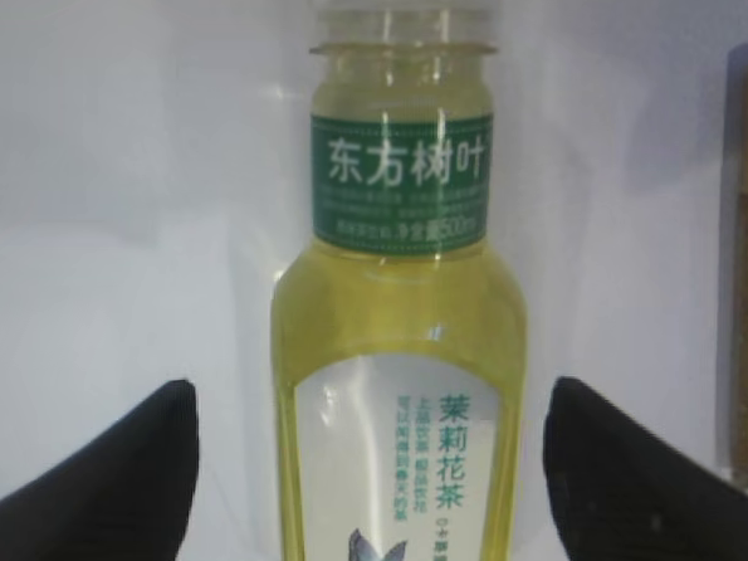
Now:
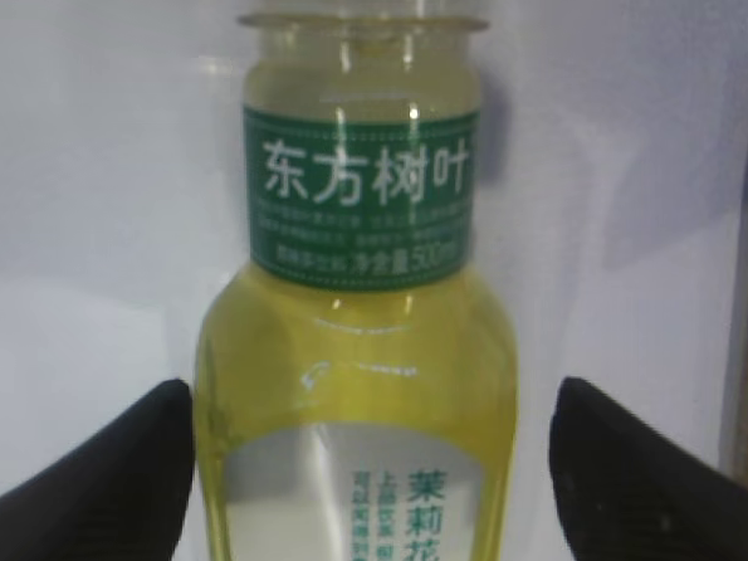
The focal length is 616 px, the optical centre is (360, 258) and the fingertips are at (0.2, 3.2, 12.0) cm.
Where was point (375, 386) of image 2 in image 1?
[413, 326]
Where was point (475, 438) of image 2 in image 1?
[492, 373]
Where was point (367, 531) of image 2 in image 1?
[408, 446]
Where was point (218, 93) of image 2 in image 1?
[289, 114]
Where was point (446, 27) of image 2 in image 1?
[465, 50]
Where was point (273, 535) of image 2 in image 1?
[332, 449]
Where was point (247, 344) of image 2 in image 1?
[312, 297]
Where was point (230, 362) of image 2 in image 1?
[300, 311]
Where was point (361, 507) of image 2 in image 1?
[403, 425]
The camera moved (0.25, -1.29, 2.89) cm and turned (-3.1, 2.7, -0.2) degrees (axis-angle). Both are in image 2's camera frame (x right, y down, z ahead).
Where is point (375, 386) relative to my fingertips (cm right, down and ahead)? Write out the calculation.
Same point in image 1: (413, 326)
Lens distortion: small
Corrected for the turn = (413, 326) rotated by (3.1, -2.7, 0.2) degrees = (383, 292)
Shift in y = 292 − 386 = -94 px
Pixels from centre = 292 − 258 = 34 px
Depth = (focal length × move down − pixels from centre × move ahead) ÷ shift = (616 × (-1.29) − 34 × 2.89) ÷ (-94) = (-794.64 − 98.26) ÷ (-94) = -892.9 ÷ (-94) = 9.5 cm
Right of the camera = (x − centre x) × depth ÷ focal length = (375 − 360) × 9.5 ÷ 616 = 0.2 cm
Down from the camera = (y − centre y) × depth ÷ focal length = (386 − 258) × 9.5 ÷ 616 = 2.0 cm
Offset = (right, down, depth) − fingertips = (0.2, 2.0, 9.5) − (0.2, 3.2, 12.0) = (0.0, -1.2, -2.5) cm
Would the fingertips close on that exact spot? no
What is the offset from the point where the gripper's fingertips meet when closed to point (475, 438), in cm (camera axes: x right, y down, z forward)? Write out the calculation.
Same point in image 1: (492, 373)
Lens distortion: small
Corrected for the turn = (492, 373) rotated by (3.1, -2.7, 0.2) degrees = (461, 338)
Shift in y = 338 − 438 = -100 px
Pixels from centre = 338 − 258 = 80 px
Depth = (focal length × move down − pixels from centre × move ahead) ÷ shift = (616 × (-1.29) − 80 × 2.89) ÷ (-100) = (-794.64 − 231.2) ÷ (-100) = -1025.84 ÷ (-100) = 10.3 cm
Right of the camera = (x − centre x) × depth ÷ focal length = (475 − 360) × 10.3 ÷ 616 = 1.9 cm
Down from the camera = (y − centre y) × depth ÷ focal length = (438 − 258) × 10.3 ÷ 616 = 3.0 cm
Offset = (right, down, depth) − fingertips = (1.9, 3.0, 10.3) − (0.2, 3.2, 12.0) = (1.7, -0.2, -1.7) cm
Would the fingertips close on that exact spot? yes
